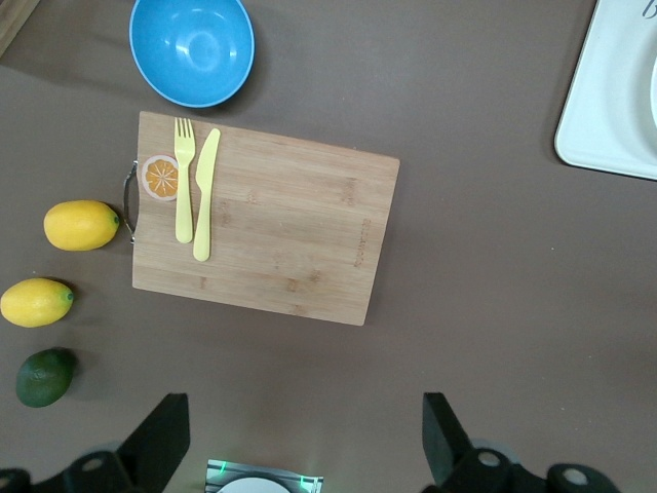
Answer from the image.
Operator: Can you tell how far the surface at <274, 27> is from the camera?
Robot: 47.2 cm
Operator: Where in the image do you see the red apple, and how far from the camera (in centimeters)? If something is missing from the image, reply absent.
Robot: absent
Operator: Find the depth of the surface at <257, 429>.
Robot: 63.0 cm
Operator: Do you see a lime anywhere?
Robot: yes
